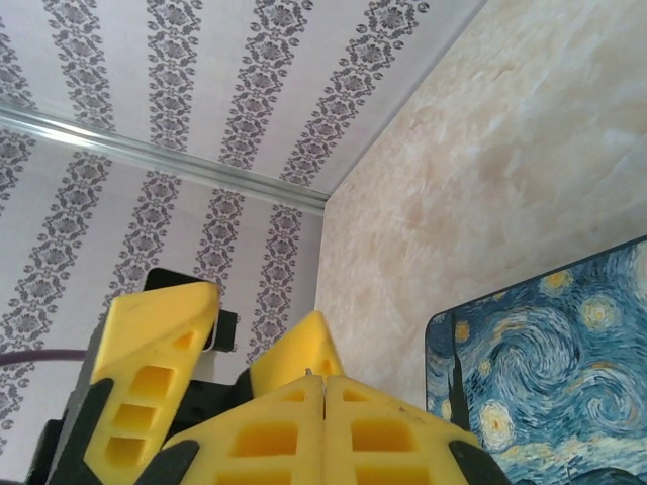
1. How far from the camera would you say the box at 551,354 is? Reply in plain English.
From the viewpoint of this photo, the box at 551,354 is 17.6cm away.
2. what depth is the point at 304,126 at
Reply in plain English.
The camera sees the point at 304,126 at a depth of 71.5cm.
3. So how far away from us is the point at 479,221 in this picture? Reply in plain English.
In this image, the depth of the point at 479,221 is roughly 36.3cm.
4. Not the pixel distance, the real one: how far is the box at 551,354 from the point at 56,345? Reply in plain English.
In the real scene, the box at 551,354 and the point at 56,345 are separated by 72.4cm, point to point.
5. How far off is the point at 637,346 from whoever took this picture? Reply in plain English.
From the lens, the point at 637,346 is about 14.4cm away.
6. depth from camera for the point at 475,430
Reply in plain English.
Along the camera's viewing axis, the point at 475,430 is 20.9cm out.
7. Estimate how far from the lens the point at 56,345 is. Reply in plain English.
In camera coordinates, the point at 56,345 has a depth of 64.4cm.
